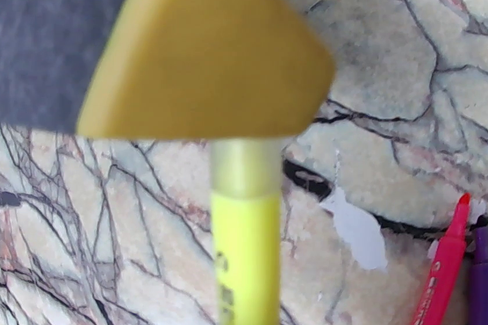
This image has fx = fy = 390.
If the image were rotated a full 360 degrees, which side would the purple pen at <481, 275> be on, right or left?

right

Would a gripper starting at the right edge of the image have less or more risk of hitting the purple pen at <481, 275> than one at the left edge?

more

